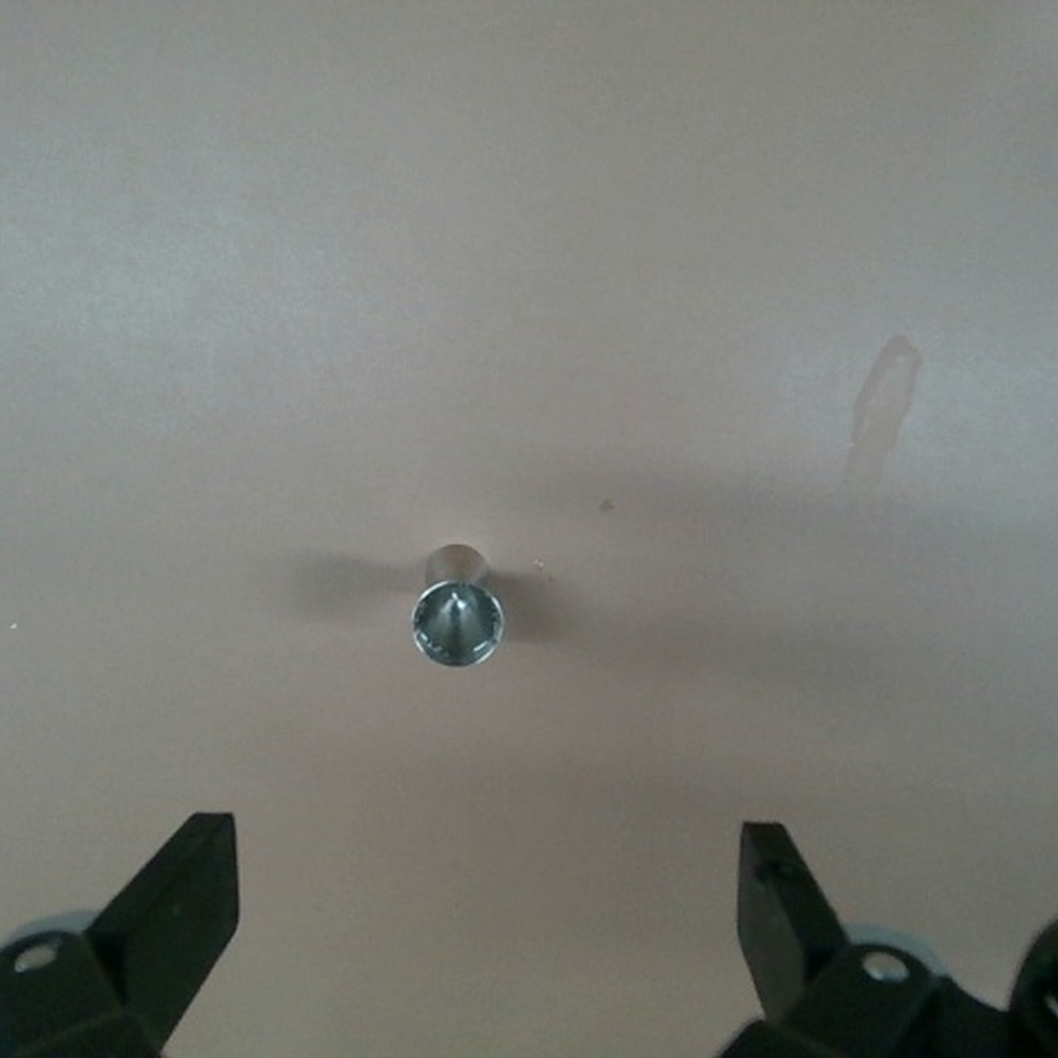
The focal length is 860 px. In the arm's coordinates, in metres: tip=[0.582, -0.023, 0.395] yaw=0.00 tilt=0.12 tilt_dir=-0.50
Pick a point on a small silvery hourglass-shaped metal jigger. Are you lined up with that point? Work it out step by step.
Small silvery hourglass-shaped metal jigger: at (459, 618)
Where the gripper would land: (464, 547)
Gap right in the image ≈ -0.005 m
Gap up in the image ≈ -0.023 m
Image right, in the arm's axes = (cos(yaw), sin(yaw)) = (cos(0.00), sin(0.00)) = (1.000, 0.000)
Image up, in the arm's axes = (-sin(yaw), cos(yaw)) = (0.000, 1.000)
Move = gap right * image right + gap up * image up = -0.005 * (1.000, 0.000) + (-0.023) * (0.000, 1.000) = (-0.005, -0.023) m
Goal = tip + move = (0.582, -0.023) + (-0.005, -0.023) = (0.577, -0.046) m
Distance to move = sqrt((-0.005)^2 + (-0.023)^2) = 0.024 m
Lined up (within 0.02 m)? 0.024 >= 0.02, so no
